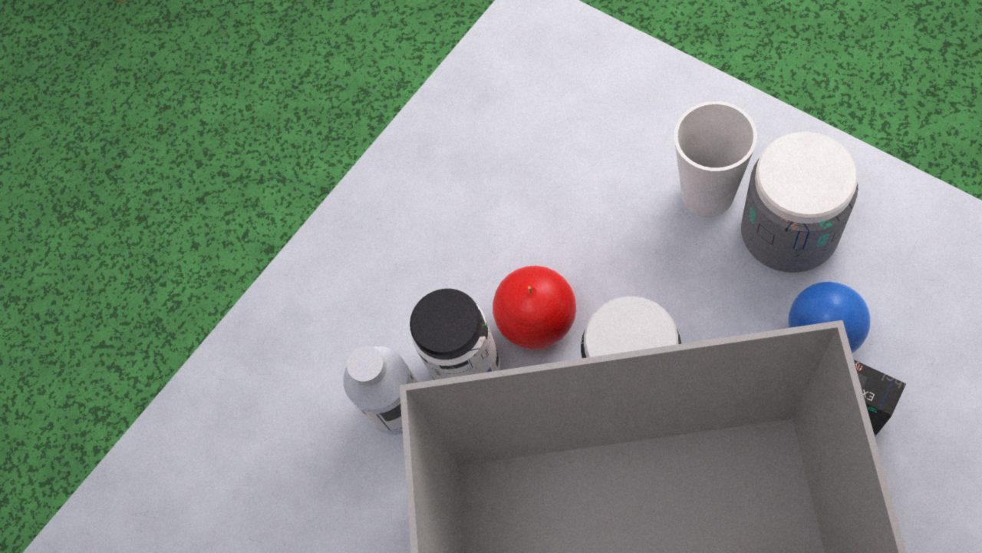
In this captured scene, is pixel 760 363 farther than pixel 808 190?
No

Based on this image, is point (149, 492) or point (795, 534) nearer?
point (795, 534)

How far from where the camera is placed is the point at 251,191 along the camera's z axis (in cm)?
175.4

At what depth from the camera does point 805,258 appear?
0.885 metres

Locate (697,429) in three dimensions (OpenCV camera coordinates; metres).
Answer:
(0.177, 0.131, 0.860)

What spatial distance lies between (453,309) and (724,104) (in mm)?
299

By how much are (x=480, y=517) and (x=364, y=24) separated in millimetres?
1233

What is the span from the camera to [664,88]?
1.017 metres

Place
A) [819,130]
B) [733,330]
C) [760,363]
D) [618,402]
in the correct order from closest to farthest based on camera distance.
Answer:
[760,363] → [618,402] → [733,330] → [819,130]

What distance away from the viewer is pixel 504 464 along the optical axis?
0.879m

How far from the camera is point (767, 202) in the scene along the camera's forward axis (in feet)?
2.742

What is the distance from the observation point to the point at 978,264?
0.898 m

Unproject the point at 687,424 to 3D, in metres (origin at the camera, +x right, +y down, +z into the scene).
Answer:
(0.164, 0.123, 0.841)

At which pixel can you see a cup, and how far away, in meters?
(713, 147), 0.932 meters

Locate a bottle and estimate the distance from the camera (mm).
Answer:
(377,385), 822 mm

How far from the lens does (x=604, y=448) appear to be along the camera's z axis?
87.3 centimetres

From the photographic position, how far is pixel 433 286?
37.83 inches

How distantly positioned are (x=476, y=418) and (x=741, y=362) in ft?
0.660

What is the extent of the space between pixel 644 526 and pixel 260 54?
1.330m
